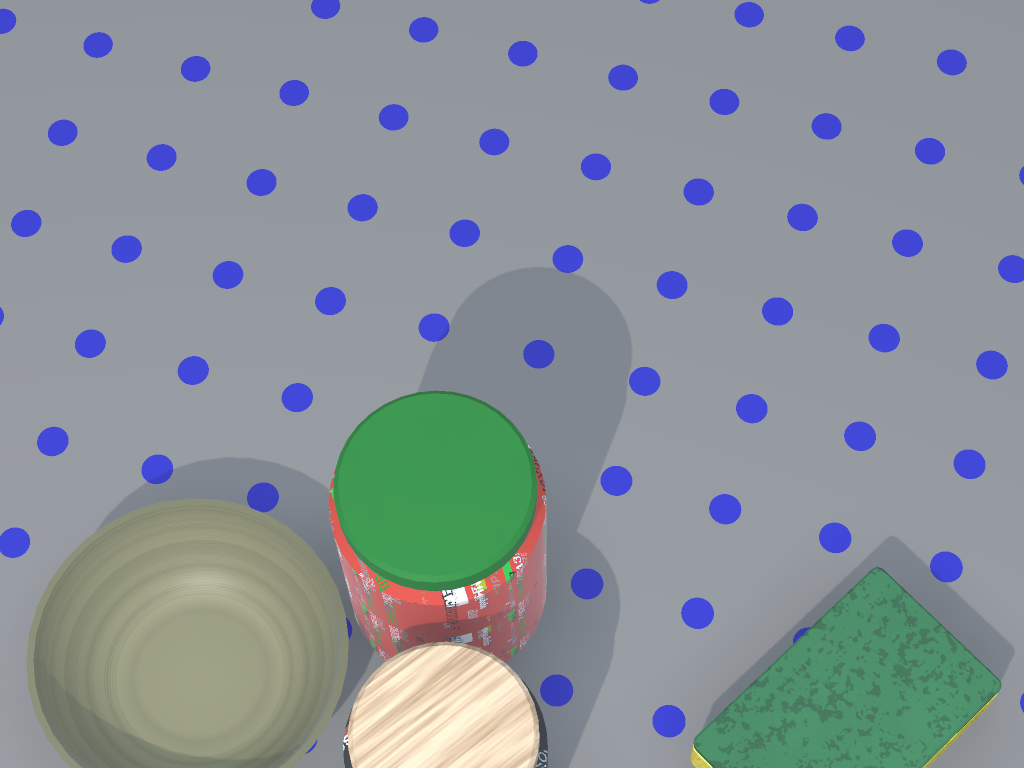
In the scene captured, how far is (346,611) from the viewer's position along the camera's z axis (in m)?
1.029

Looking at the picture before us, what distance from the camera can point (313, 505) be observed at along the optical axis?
104.8 centimetres

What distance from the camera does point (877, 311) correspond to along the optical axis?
1.080 meters

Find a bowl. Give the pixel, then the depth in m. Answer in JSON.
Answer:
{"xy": [188, 642], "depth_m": 1.021}

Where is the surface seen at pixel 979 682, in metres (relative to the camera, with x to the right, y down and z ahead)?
(0.193, 0.124, 0.980)

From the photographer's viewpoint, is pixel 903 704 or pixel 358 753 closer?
pixel 358 753

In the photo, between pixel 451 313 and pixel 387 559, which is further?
pixel 451 313

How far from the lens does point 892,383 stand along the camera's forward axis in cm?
106.6

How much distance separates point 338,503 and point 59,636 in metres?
0.167

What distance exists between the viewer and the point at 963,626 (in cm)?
102.2

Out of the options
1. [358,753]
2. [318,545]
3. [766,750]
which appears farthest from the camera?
[318,545]

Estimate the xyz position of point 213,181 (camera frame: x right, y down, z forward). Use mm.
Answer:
(-140, -95, 1111)

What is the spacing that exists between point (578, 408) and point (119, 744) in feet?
0.819

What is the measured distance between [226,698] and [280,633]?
3.6 cm

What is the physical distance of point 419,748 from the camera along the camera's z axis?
891mm

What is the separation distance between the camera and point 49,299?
1089 mm

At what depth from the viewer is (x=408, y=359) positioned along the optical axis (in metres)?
1.074

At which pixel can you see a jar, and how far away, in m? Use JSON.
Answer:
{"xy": [441, 526], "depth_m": 0.901}

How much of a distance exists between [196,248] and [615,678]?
281mm
